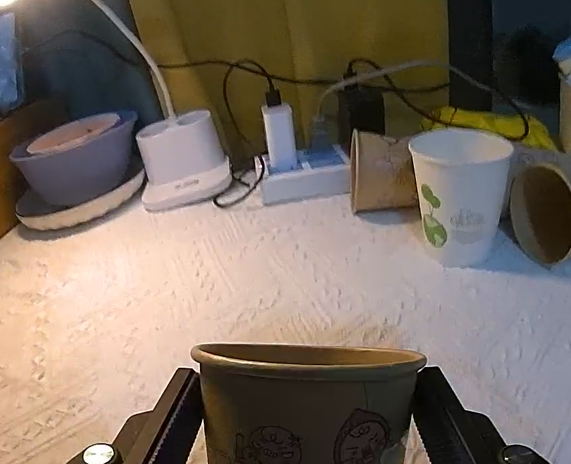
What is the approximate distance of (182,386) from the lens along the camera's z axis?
101 millimetres

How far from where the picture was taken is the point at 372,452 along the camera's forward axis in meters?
0.086

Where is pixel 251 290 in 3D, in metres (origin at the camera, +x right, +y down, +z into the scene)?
(-0.024, 0.040, 0.283)

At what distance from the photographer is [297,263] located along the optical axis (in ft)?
0.994

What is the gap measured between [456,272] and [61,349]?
28.0 centimetres

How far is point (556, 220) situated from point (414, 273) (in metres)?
0.113

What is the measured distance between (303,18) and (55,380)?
1.252ft

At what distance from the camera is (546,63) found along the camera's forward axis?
39.6 cm

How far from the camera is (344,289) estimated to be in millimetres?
268

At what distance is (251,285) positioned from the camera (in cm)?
28.8

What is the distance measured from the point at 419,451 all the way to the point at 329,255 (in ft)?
0.564

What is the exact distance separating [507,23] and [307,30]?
0.233 m

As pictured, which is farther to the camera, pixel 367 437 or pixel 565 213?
pixel 565 213

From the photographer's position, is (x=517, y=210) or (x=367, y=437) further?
(x=517, y=210)

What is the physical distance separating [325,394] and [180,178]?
40.0 cm

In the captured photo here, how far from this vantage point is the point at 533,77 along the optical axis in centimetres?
40.7

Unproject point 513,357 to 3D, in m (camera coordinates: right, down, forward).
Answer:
(0.124, 0.066, 0.191)

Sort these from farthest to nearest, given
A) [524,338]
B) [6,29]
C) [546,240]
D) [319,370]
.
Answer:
1. [6,29]
2. [546,240]
3. [524,338]
4. [319,370]

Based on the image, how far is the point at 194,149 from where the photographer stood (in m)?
0.442

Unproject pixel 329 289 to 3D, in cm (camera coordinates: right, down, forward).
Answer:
(2.9, 3.8, 27.1)

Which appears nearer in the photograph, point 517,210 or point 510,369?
point 510,369

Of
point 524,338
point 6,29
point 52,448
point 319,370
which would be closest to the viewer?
point 319,370

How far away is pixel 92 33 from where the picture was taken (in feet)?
1.464
